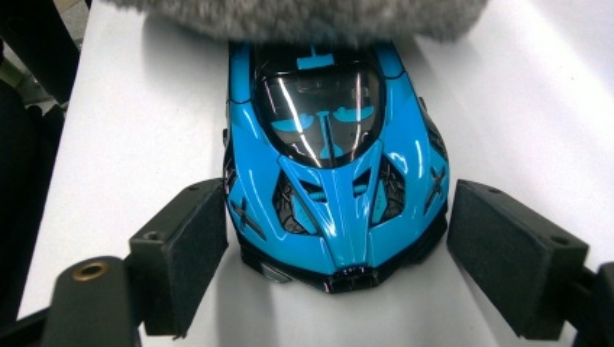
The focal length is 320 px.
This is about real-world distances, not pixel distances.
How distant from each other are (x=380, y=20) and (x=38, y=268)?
0.144 meters

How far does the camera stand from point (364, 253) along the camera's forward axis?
3.09 inches

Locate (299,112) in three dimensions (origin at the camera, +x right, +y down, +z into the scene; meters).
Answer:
(-0.002, -0.018, 0.092)

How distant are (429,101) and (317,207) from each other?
80 mm

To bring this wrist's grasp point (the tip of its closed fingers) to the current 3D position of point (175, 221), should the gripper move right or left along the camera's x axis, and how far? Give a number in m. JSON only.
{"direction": "left", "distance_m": 0.035}

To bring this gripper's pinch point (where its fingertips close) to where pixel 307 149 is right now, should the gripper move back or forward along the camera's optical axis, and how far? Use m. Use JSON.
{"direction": "back", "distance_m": 0.025}

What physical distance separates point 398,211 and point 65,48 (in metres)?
0.479

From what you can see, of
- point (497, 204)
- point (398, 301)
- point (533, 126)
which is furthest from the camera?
point (533, 126)

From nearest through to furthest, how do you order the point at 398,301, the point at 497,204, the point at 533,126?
the point at 497,204
the point at 398,301
the point at 533,126

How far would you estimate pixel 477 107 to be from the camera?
128 mm

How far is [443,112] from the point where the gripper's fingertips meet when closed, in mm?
59

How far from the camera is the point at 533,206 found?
10.6 centimetres

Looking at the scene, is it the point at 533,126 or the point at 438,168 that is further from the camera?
the point at 533,126

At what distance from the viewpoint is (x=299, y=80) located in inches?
3.73

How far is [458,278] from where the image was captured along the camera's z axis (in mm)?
97

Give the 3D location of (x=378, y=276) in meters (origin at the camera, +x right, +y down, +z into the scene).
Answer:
(0.018, 0.026, 0.079)

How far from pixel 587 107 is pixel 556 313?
103 mm

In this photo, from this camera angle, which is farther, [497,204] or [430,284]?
[430,284]

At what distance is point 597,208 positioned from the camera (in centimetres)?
10.4

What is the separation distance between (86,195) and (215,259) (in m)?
0.080

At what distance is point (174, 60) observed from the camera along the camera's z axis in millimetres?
158

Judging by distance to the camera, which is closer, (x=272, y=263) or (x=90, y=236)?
(x=272, y=263)

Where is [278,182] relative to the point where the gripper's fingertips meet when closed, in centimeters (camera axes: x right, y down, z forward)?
(-1.6, -0.4, -2.7)

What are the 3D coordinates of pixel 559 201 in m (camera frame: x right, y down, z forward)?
(0.086, 0.010, 0.106)

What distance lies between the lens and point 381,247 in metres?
0.079

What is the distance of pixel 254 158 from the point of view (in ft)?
0.288

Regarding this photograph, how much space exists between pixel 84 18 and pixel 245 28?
5.440 ft
